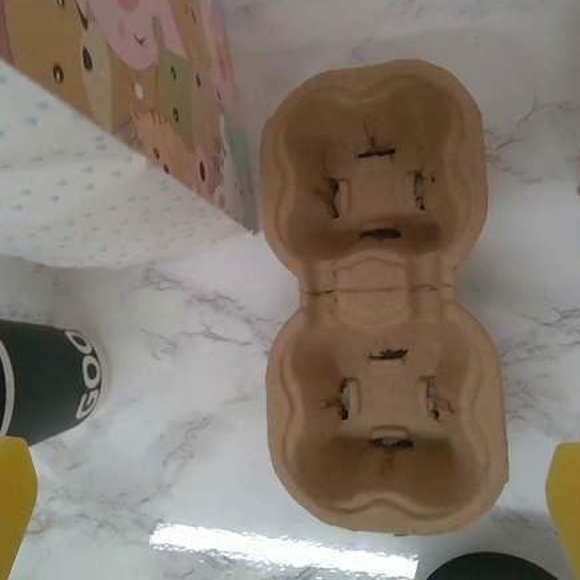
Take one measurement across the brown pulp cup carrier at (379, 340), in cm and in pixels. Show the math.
True span ≈ 21.2 cm
Endpoints: (359, 68), (394, 532)
Apparent span = √((394 - 359)² + (532 - 68)²) = 465 px
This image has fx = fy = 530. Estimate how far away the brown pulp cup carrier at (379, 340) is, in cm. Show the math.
Depth = focal length · true span / apparent span = 530 · 21.2 / 465 = 24.2 cm
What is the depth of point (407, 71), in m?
0.245
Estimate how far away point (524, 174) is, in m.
0.283
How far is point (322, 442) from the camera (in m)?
0.264
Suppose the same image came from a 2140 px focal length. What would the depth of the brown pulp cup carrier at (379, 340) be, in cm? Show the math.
Depth = focal length · true span / apparent span = 2140 · 21.2 / 465 = 97.6 cm
